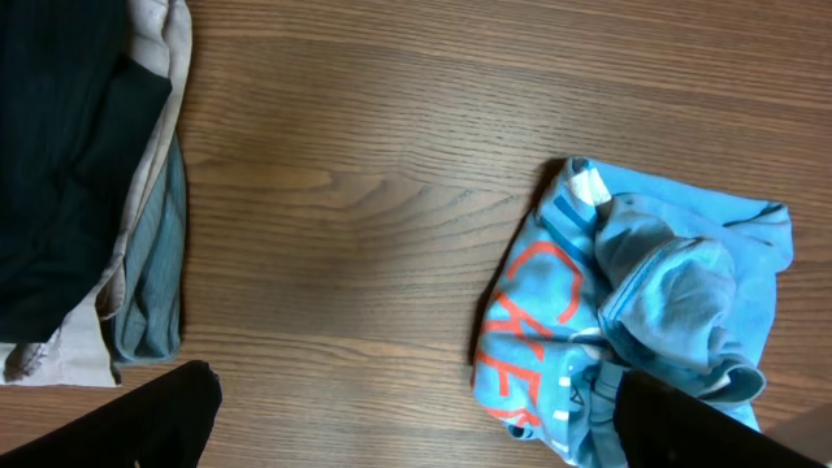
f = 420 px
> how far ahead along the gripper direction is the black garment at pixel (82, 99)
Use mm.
About 115mm.
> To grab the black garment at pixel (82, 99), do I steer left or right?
Left.
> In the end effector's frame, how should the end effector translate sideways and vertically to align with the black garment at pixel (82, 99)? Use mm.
Left 142mm; up 46mm.
